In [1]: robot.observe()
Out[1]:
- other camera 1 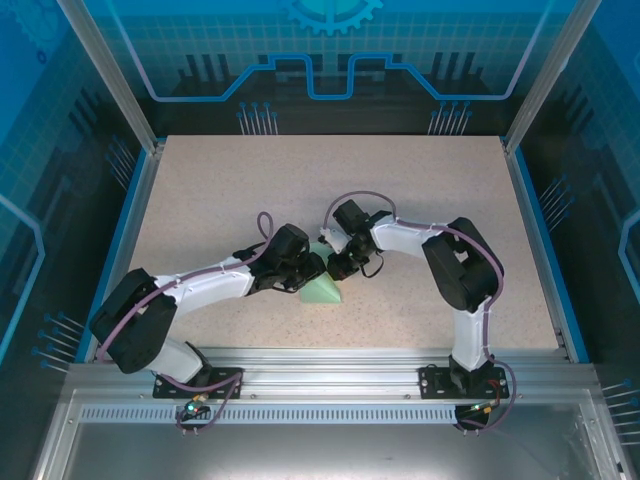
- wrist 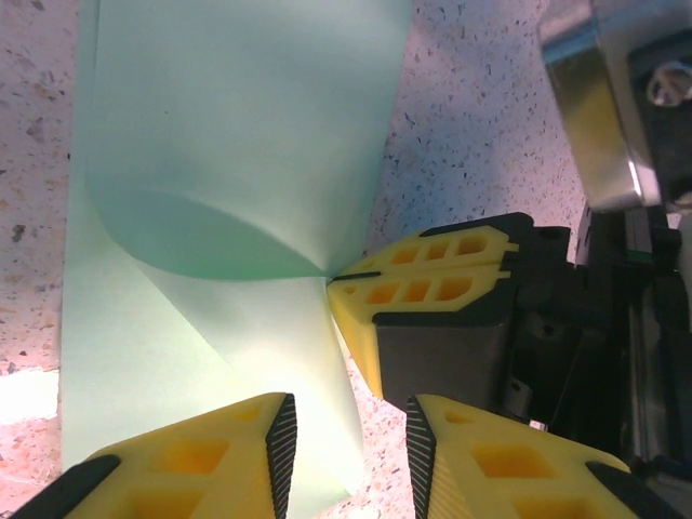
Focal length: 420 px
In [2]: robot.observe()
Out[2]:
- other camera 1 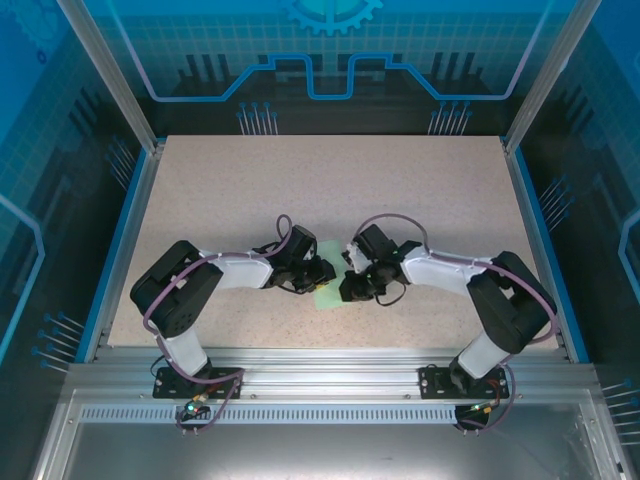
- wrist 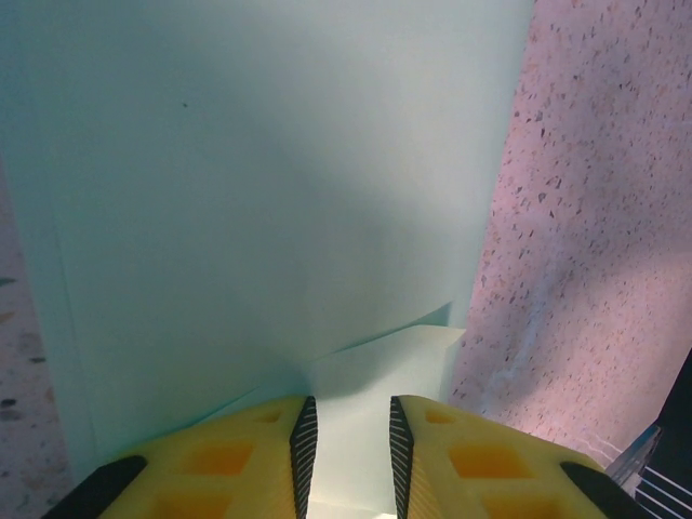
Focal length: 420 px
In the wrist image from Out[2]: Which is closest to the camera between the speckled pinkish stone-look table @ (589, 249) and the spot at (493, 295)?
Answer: The spot at (493, 295)
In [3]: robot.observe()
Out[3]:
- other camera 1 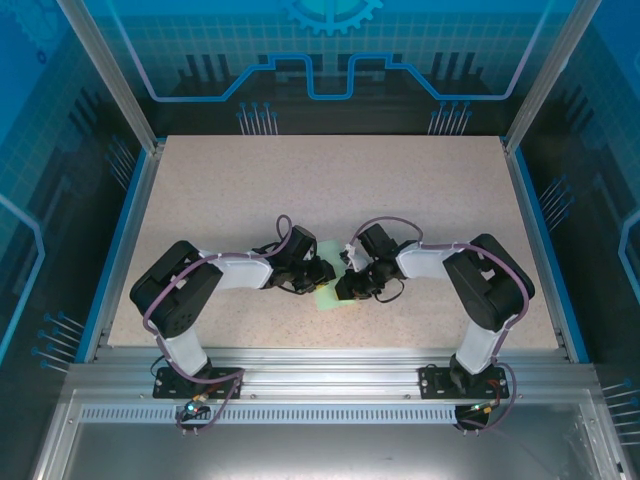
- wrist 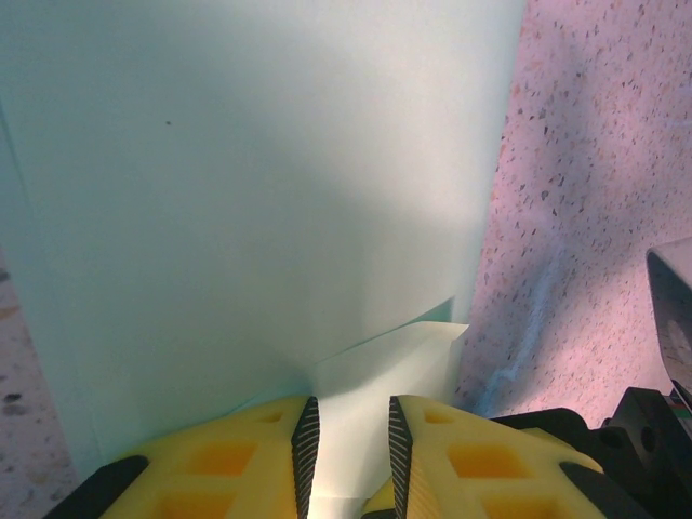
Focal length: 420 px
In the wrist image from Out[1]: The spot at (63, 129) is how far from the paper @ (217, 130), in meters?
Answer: Approximately 0.038 m
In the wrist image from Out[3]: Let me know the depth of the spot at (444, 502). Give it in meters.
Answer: Approximately 0.052 m
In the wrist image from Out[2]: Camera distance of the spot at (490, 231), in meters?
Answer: Approximately 0.117 m
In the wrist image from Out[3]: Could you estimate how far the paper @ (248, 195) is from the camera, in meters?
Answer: Approximately 0.067 m
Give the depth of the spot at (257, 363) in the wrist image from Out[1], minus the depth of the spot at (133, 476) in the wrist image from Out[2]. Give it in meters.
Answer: 0.091 m
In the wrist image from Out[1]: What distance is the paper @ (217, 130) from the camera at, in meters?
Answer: Approximately 0.121 m
